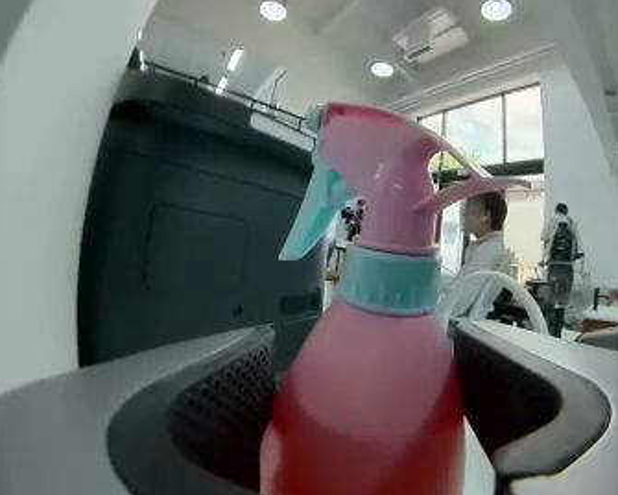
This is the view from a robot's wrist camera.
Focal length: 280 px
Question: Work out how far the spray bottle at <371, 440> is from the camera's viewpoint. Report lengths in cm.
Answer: I'd estimate 9 centimetres.

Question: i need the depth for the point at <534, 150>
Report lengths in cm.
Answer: 408 centimetres.

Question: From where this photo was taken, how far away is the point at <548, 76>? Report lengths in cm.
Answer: I'd say 348 centimetres.

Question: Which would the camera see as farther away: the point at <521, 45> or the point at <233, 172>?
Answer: The point at <521, 45> sits farther back.

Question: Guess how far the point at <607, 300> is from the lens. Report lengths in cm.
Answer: The point at <607, 300> sits about 279 centimetres away.

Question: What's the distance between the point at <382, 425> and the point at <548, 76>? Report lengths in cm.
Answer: About 654 centimetres.

